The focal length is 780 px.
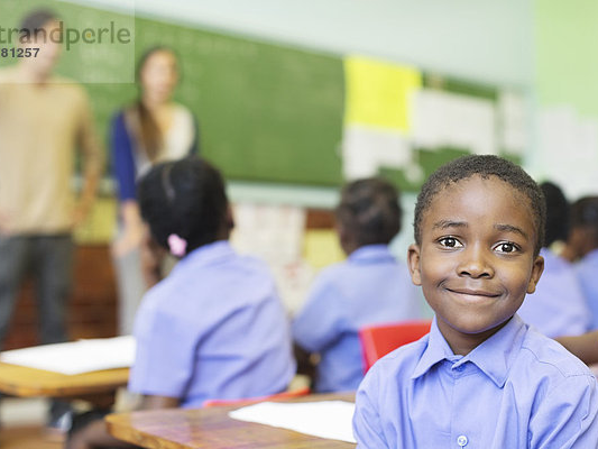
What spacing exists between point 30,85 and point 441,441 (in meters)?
3.33

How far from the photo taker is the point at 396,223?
104 inches

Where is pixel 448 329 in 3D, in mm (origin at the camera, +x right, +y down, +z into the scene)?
(220, 155, 1154)

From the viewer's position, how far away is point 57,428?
375 cm

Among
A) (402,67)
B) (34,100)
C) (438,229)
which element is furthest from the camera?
(402,67)

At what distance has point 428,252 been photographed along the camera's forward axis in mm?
1141

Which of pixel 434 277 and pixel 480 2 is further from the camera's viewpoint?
pixel 480 2

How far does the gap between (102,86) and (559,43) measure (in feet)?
12.9

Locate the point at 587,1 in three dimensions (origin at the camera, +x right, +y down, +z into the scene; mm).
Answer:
(2306, -1781, 6242)

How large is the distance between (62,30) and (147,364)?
2776mm

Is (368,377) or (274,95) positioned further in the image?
(274,95)

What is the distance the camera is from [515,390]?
1054 millimetres

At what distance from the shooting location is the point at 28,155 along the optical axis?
386cm

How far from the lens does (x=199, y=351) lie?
1.82 m

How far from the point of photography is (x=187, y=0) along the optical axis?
478cm

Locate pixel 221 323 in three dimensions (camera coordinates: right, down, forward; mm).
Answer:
(-182, 233, 1838)

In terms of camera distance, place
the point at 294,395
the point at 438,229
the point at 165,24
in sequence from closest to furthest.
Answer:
the point at 438,229 → the point at 294,395 → the point at 165,24

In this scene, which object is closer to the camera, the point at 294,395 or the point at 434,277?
the point at 434,277

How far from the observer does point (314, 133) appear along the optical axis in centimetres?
539

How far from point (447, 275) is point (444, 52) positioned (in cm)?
534

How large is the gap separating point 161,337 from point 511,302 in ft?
3.00

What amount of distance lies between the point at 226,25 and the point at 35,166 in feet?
5.41

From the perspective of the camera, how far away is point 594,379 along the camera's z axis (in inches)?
40.5
